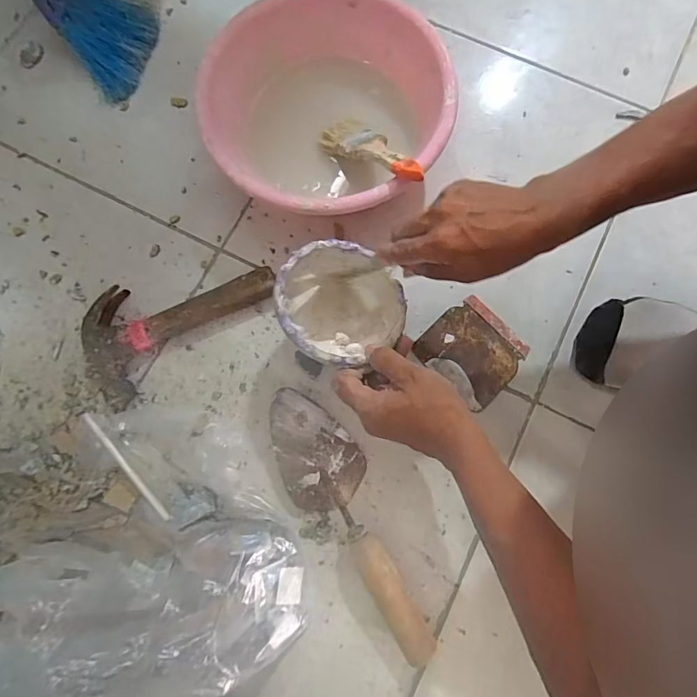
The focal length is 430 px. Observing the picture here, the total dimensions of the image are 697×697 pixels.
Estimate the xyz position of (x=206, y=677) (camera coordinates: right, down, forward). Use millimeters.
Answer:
(-110, 259, 361)

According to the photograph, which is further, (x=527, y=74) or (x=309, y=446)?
(x=527, y=74)

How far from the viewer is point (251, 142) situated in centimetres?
47.9

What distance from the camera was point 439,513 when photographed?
458mm

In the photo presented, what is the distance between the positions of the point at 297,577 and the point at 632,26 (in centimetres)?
78.9

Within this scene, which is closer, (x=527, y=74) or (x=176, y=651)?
(x=176, y=651)

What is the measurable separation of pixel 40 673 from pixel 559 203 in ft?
1.654

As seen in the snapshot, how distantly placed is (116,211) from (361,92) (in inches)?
13.01

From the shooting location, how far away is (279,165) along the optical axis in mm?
487

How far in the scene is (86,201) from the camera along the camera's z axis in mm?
536

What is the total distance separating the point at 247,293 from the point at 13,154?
0.355 metres

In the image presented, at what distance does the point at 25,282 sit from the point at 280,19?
1.402ft

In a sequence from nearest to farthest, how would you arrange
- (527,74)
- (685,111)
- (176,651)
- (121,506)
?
(685,111)
(176,651)
(121,506)
(527,74)

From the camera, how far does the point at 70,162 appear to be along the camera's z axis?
1.786 feet

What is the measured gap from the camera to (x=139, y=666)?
1.121 ft

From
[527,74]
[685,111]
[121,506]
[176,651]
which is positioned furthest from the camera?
[527,74]

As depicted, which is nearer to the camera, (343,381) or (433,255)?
(433,255)

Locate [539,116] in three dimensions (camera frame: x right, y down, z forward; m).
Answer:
(0.245, -0.297, 0.520)

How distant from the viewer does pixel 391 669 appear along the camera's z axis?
0.438m

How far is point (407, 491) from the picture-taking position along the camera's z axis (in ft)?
1.521

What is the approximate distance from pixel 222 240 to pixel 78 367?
0.703 ft

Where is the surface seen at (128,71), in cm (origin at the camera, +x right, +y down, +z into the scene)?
(-28.1, -35.6, 55.3)

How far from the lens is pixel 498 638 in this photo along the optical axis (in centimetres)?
43.4
